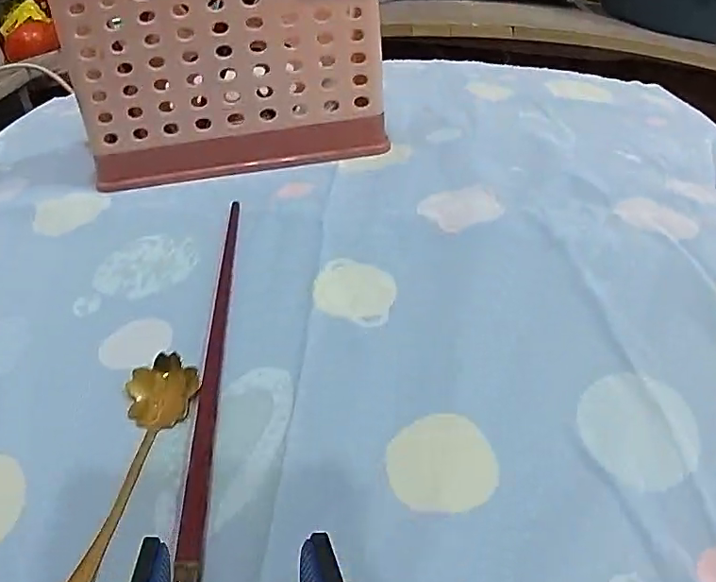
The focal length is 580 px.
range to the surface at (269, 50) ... 12.2 in.
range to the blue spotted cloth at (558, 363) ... 7.8 in.
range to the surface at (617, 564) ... 5.4 in.
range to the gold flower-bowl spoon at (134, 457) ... 6.7 in.
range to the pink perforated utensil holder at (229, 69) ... 12.3 in.
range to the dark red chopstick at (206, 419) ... 7.1 in.
